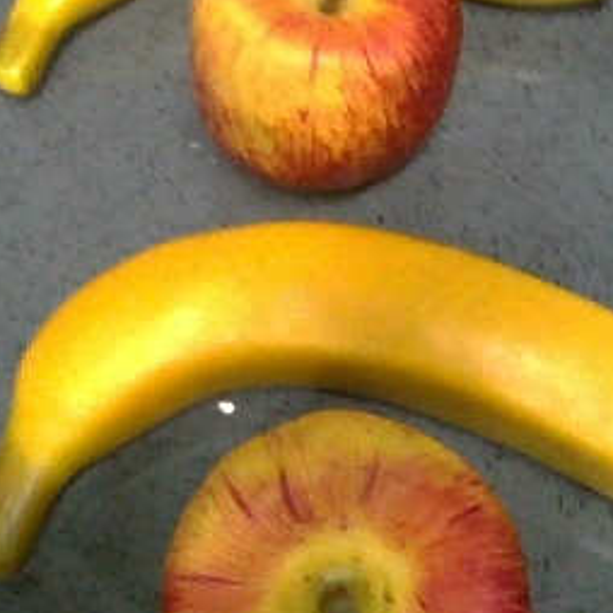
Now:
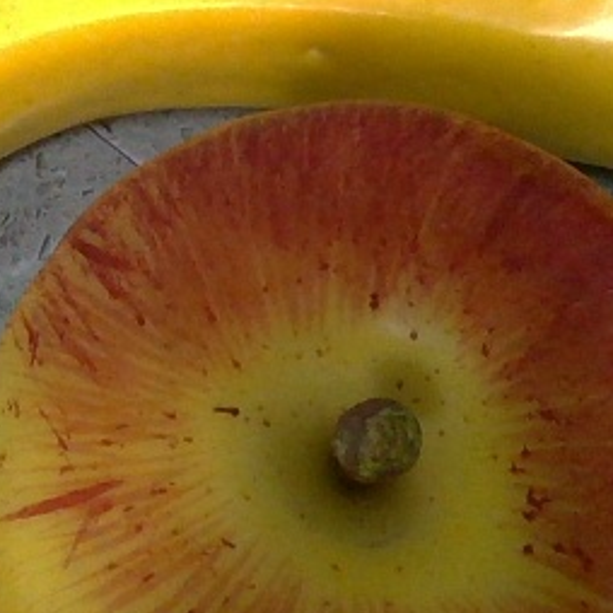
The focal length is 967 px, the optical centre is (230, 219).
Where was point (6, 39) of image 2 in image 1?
out of view
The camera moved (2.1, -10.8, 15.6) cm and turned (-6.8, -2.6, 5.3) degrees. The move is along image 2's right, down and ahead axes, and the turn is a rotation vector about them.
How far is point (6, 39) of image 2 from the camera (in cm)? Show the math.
Match in image 1: out of view, so can't triangulate
Depth by eye ≈ 13.6 cm
